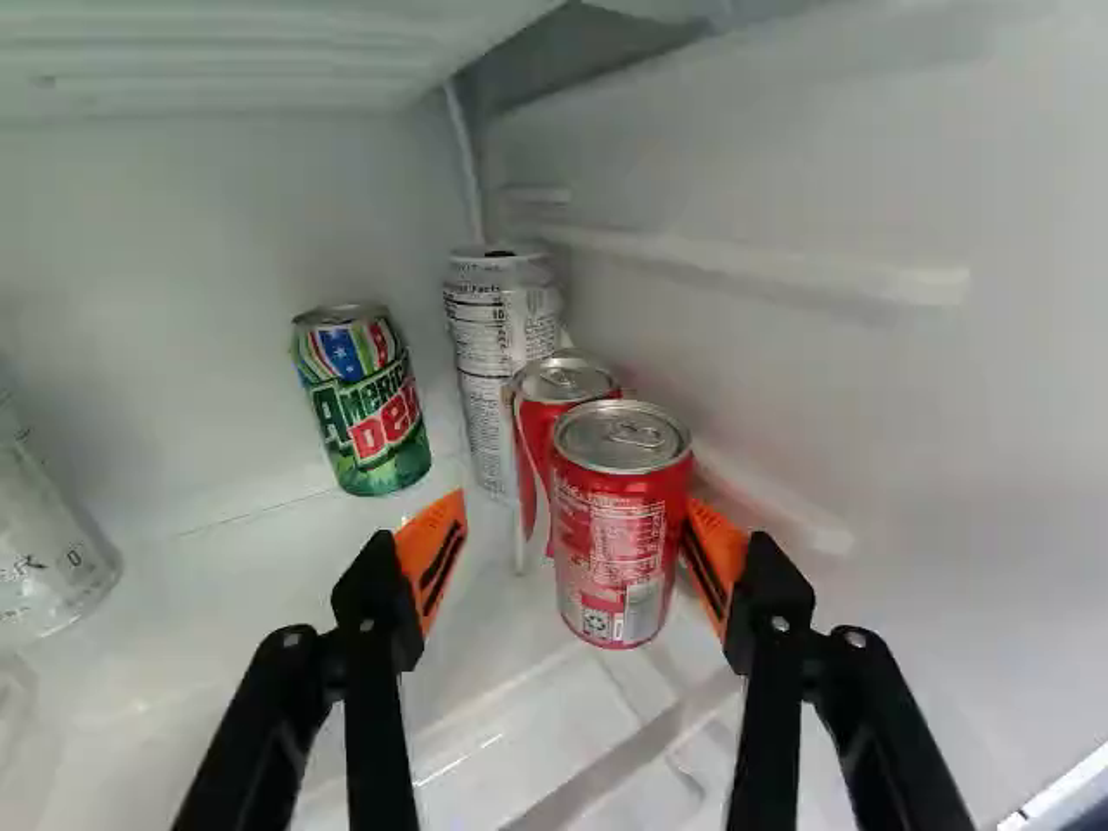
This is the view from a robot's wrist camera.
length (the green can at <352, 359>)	12.4 cm.
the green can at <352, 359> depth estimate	23.5 cm.
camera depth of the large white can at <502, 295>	21.0 cm.
